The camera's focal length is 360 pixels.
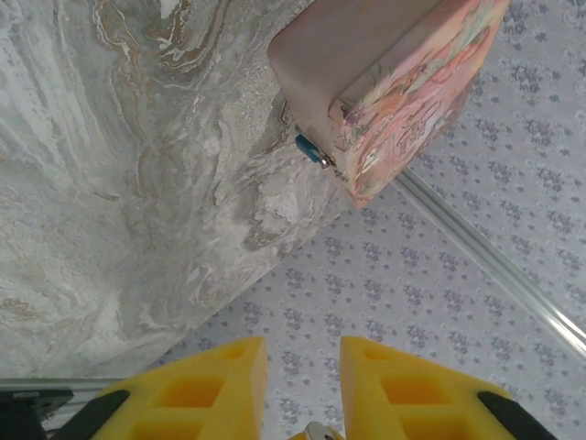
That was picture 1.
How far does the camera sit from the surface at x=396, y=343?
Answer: Close to 72.2 cm.
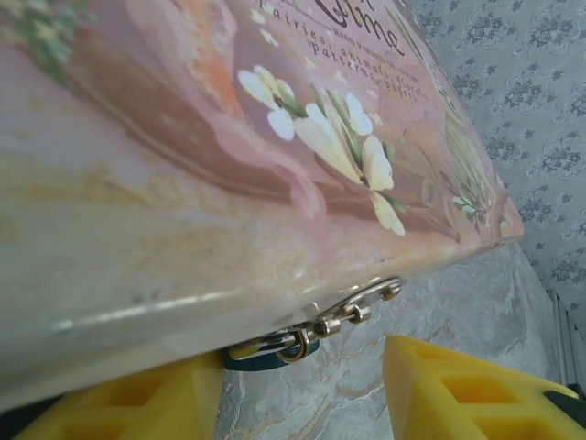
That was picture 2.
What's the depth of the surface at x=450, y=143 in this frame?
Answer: I'd say 11.3 cm.
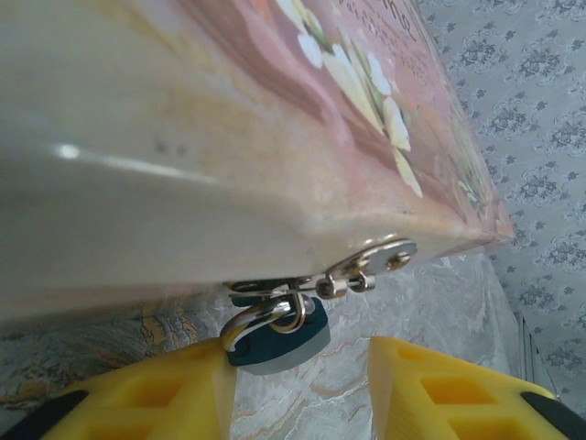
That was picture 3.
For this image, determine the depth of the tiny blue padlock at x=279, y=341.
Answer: Looks like 8.0 cm.
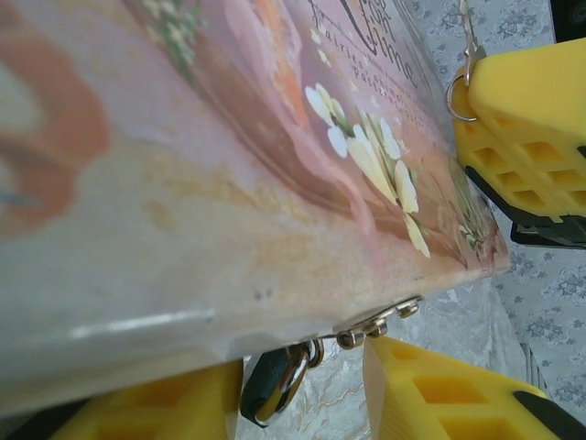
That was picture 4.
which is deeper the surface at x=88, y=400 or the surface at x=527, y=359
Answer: I think the surface at x=527, y=359.
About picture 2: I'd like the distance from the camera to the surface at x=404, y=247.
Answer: Its depth is about 6.9 cm.
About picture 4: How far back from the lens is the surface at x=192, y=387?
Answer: It's roughly 6.6 cm from the lens.
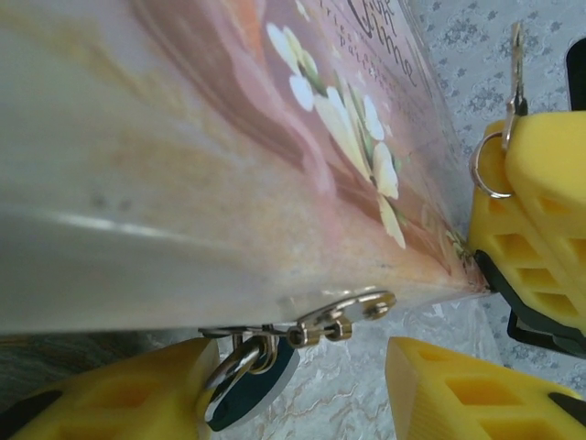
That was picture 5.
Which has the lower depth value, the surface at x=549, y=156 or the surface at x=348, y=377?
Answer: It looks like the surface at x=549, y=156 is nearer.
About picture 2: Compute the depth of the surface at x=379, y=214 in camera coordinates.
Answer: Approximately 6.8 cm.
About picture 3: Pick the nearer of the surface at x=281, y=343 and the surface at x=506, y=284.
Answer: The closer one is the surface at x=281, y=343.
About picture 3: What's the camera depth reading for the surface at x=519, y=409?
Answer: 5.8 cm or so.
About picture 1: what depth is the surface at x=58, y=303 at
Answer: It's 32.2 cm away.
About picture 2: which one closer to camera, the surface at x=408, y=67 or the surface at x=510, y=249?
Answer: The surface at x=408, y=67 is nearer.
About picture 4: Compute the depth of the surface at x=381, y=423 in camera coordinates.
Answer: Roughly 7.6 cm.
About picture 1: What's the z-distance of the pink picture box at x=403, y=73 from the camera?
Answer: Roughly 24.0 cm.
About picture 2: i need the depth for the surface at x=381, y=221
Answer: Looks like 6.8 cm.
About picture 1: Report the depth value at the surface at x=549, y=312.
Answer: 73.5 cm, roughly.
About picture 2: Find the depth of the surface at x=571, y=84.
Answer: I'd estimate 49.0 cm.
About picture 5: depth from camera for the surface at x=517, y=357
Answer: Depth: 56.0 cm.
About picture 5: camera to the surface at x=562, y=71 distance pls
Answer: The camera is 49.1 cm from the surface at x=562, y=71.
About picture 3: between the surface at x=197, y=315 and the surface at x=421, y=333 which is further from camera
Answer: The surface at x=421, y=333 sits farther back.
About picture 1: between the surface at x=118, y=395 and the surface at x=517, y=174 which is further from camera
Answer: The surface at x=517, y=174 is further.
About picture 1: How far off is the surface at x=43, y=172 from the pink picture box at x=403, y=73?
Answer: About 23.8 cm apart.
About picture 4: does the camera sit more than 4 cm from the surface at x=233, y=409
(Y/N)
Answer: Y
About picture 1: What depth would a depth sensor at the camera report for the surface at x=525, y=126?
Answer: 54.4 cm from the camera.
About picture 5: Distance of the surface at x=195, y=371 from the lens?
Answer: Close to 7.6 cm.
